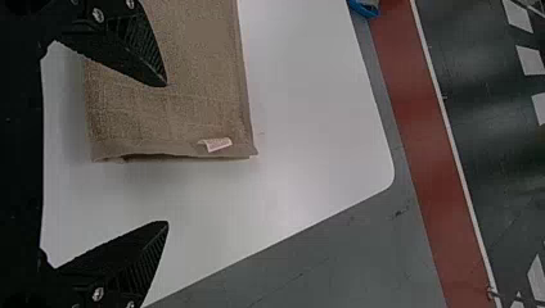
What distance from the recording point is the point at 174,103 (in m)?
0.292

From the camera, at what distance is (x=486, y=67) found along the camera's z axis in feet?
11.993

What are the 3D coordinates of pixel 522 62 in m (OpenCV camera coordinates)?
(4.364, -1.612, 4.917)

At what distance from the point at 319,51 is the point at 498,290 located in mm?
3172

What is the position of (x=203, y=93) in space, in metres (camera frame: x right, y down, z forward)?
(-0.082, -0.068, 0.315)

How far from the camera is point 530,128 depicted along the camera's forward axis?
4351 mm

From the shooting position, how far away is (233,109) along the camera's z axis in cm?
33.3

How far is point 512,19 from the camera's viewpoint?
5.108 m

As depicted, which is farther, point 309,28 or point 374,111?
point 374,111

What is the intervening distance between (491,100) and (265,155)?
13.844 feet

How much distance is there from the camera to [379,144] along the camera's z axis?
1.649 ft

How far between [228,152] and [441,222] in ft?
7.826

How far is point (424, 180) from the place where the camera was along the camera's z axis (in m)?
2.167

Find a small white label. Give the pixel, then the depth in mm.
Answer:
(217, 145), 285 mm

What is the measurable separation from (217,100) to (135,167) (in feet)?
0.380

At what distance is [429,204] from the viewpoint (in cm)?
214.0

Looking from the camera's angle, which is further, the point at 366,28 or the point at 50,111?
the point at 366,28

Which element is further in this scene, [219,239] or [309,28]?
[309,28]
